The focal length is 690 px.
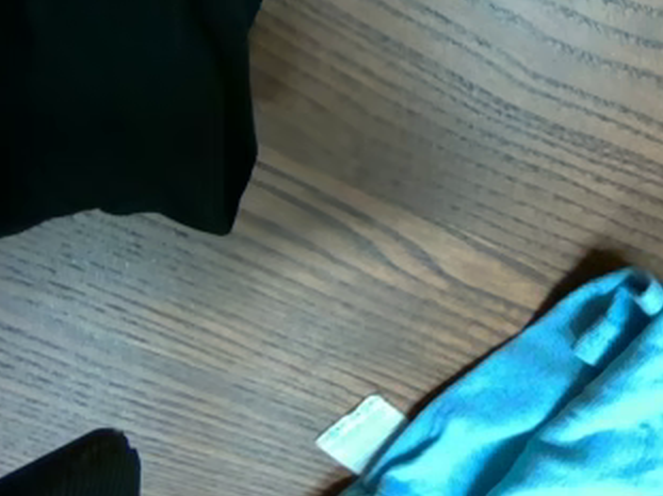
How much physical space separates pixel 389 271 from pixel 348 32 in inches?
2.73

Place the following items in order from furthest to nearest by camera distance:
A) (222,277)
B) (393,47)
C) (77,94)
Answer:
(222,277), (393,47), (77,94)

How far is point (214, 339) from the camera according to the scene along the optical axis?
0.698 ft

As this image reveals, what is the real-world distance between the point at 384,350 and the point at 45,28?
0.138 meters

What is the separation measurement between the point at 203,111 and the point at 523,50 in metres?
0.094

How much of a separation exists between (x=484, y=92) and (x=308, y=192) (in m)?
0.056

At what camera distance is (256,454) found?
0.761ft

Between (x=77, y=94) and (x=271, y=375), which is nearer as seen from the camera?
(x=77, y=94)

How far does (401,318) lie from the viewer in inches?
8.37

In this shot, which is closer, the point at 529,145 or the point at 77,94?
the point at 77,94

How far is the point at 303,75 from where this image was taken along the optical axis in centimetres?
18.1

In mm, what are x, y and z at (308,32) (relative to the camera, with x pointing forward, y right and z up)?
(176, -5, 54)

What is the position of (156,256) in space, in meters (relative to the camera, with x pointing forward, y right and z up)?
(0.201, -0.046, -0.002)

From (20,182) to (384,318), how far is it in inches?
4.45

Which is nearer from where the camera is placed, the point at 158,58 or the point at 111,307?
the point at 158,58

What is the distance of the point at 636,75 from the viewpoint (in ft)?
0.599

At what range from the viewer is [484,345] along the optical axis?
21.9 cm

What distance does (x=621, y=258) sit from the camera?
20.7 centimetres

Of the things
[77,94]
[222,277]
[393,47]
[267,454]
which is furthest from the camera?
[267,454]

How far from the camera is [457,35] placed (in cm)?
17.7

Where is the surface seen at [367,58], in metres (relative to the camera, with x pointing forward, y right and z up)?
(0.179, 0.010, 0.049)

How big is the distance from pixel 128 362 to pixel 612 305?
0.143 meters

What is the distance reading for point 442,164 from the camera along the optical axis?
0.630 ft
